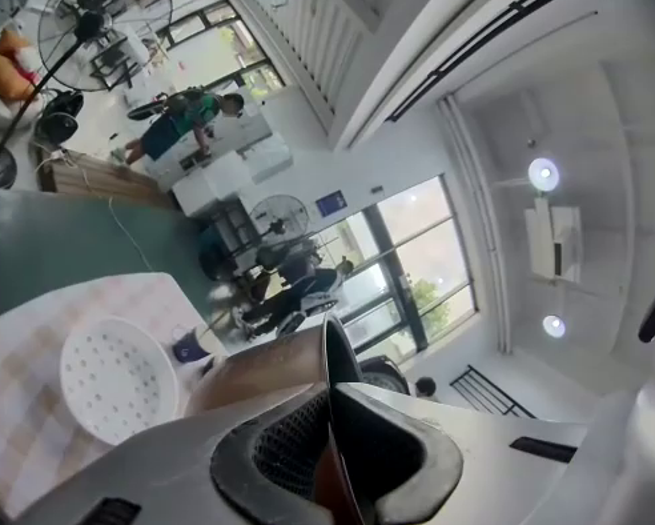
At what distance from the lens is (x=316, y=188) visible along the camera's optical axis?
3105 mm

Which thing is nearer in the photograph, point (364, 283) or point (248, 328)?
point (248, 328)

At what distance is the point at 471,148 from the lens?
3003 mm

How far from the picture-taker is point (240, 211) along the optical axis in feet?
9.177

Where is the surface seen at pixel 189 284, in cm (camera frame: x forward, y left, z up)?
(176.8, 136.6, -19.2)

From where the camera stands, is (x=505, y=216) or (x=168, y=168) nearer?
(x=168, y=168)

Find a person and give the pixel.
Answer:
(181, 117)

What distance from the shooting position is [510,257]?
3759mm

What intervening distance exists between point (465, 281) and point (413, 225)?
207.8 centimetres

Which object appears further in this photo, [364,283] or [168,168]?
[364,283]

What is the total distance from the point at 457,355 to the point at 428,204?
3665 millimetres

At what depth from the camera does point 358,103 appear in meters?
1.879

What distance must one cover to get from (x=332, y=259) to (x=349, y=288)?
26.30 inches

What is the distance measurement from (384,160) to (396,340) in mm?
3630

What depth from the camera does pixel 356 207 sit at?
329.5 centimetres

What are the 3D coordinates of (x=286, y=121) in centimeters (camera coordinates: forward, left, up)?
(285.2, 62.6, 221.5)

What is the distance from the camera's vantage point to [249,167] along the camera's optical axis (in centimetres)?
254.2

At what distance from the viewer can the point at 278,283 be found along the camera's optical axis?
9.915 feet
